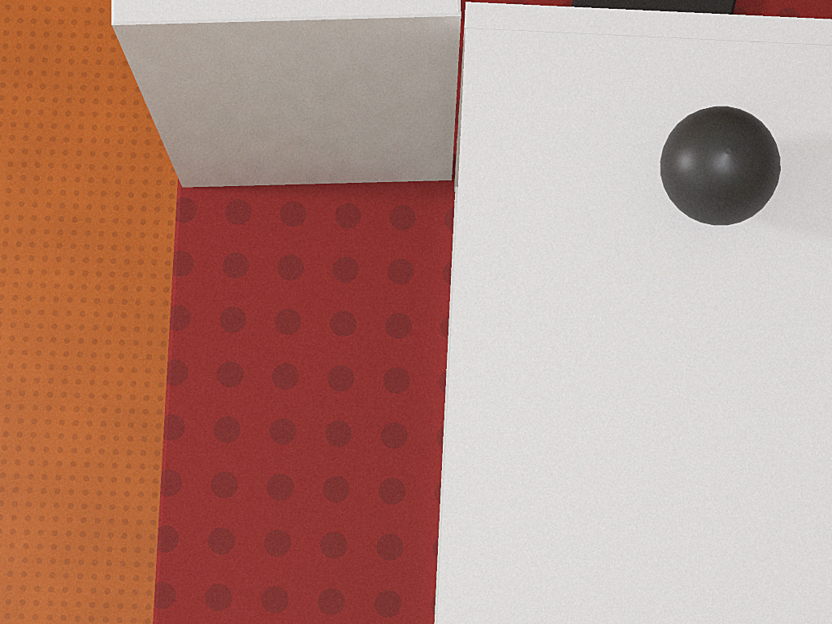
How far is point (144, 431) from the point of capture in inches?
74.12

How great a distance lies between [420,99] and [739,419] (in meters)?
0.222

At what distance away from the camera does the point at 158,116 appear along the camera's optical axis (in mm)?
998

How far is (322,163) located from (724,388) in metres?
0.305

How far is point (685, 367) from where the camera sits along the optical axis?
845mm

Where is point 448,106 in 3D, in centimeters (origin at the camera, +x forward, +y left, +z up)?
(99.4, -1.4, 8.8)

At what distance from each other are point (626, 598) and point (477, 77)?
0.198 meters

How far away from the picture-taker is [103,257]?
190.8cm

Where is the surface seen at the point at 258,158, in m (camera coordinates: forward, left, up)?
(1.075, 0.072, 0.070)

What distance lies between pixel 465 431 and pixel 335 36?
163mm

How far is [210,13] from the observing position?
2.850 ft

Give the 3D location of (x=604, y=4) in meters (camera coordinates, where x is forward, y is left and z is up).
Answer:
(1.137, -0.092, 0.150)

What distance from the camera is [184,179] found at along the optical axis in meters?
1.112

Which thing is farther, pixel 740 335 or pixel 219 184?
pixel 219 184

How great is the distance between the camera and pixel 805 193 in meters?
0.856

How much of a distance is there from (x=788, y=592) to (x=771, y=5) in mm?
405

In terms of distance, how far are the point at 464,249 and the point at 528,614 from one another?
13.4 centimetres

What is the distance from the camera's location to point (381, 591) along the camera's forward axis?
3.593ft

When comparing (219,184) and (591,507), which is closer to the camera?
(591,507)

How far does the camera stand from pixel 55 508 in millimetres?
1872
